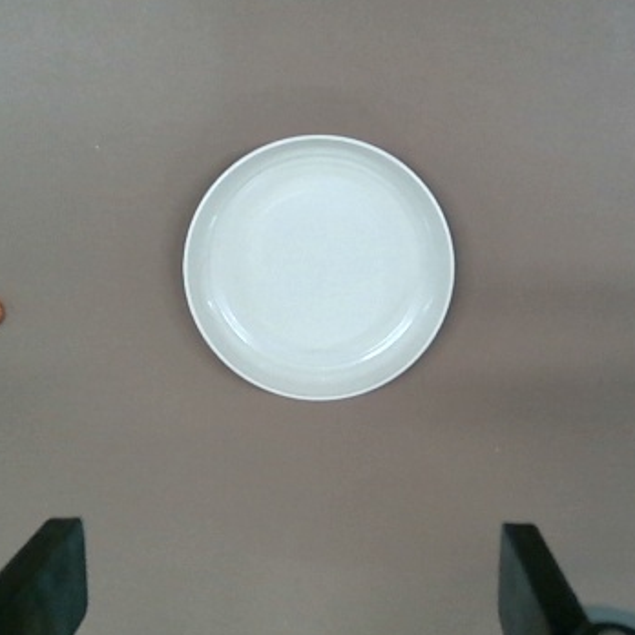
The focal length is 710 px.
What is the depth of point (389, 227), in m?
0.533
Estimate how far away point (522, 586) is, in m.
0.129
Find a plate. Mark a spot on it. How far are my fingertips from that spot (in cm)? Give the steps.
Where the fingertips would meet: at (299, 539), depth ≈ 16.4 cm
Plate: at (318, 252), depth ≈ 53.6 cm
Forward = object depth - fingertip depth = 53.6 - 16.4 = 37.2 cm
Right of the fingertips ≈ -1.0 cm
Down from the fingertips ≈ -8.2 cm
Total distance = √(forward² + right² + down²) = √(37.2² + (-1.0)² + (-8.2)²) = 38.1 cm
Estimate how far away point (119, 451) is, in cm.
57.0
